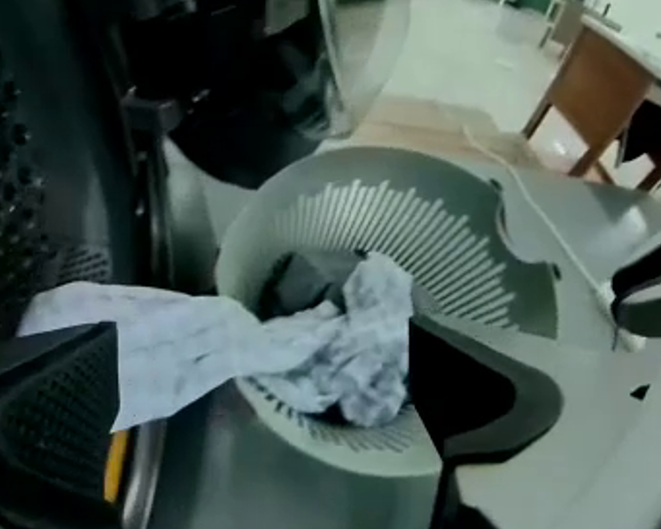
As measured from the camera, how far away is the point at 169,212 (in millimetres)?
213

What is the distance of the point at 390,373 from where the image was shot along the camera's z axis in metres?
0.402

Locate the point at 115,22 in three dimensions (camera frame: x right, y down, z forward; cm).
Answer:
(-9.6, -10.6, 7.9)

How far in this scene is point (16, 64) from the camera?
61 millimetres

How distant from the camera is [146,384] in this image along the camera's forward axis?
18.1 centimetres

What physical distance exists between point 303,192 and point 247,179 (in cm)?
11.2

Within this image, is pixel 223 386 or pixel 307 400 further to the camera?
pixel 307 400

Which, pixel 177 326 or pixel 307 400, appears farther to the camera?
pixel 307 400

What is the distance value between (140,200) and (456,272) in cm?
43.1

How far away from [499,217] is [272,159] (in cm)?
29.4

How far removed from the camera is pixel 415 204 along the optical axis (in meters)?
0.425

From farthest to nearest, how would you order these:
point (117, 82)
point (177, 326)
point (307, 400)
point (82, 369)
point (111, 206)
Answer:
point (307, 400) > point (177, 326) > point (111, 206) > point (117, 82) > point (82, 369)

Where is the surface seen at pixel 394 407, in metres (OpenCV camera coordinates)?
(0.088, 0.192, 0.401)

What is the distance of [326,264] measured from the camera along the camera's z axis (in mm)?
470

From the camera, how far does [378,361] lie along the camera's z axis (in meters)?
0.398

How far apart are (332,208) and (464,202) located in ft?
0.599

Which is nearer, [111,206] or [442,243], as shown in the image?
[111,206]

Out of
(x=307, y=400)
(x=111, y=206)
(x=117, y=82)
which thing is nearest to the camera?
(x=117, y=82)

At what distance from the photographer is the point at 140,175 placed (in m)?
0.169

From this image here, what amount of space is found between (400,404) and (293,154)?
35.0cm

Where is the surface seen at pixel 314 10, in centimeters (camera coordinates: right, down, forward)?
(-0.2, -14.3, 12.9)

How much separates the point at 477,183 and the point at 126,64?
0.386m

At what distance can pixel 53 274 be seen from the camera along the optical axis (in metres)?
0.154
